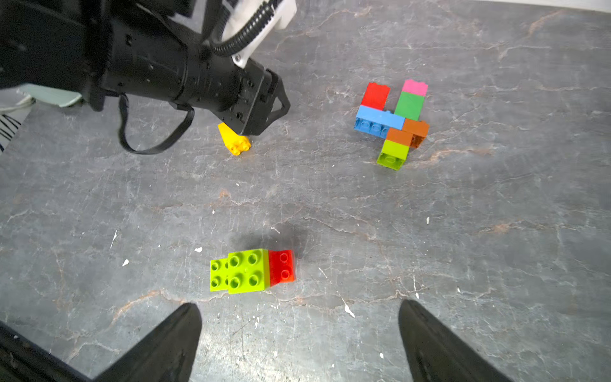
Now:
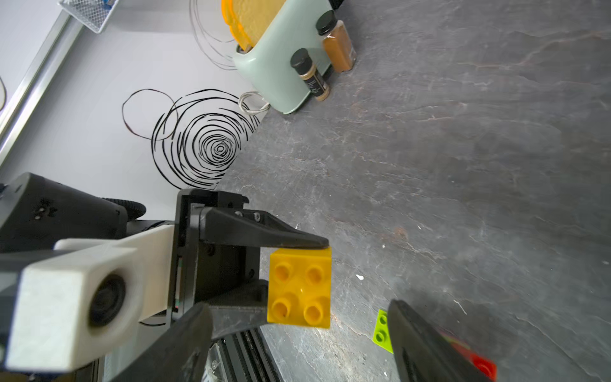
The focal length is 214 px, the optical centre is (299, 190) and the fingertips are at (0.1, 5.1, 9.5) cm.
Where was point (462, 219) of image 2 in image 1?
[264, 167]
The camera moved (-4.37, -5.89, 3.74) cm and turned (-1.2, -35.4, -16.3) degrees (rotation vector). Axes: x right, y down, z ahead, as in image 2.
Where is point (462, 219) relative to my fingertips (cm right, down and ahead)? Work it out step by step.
Match in image 1: (264, 167)
Lens distortion: small
Without the rotation = (264, 167) rotated by (1.2, 35.4, 16.3) degrees = (412, 170)
Disparity in x = 412 - 462 = -50 px
Pixels from centre = 412 - 299 = 113 px
Depth = (focal length * move right - pixels from centre * move ahead) / disparity = (214 * (-4.37) - 113 * 3.74) / (-50) = (-935.18 - 422.62) / (-50) = -1357.8 / (-50) = 27.2 cm
Right of the camera ~ 20.9 cm
Down from the camera ~ 3.5 cm
From the fingertips = (right, down, depth) - fingertips = (20.9, 3.5, 27.2) - (0.1, 5.1, 9.5) = (20.8, -1.6, 17.7) cm
Would the fingertips close on that exact spot? no
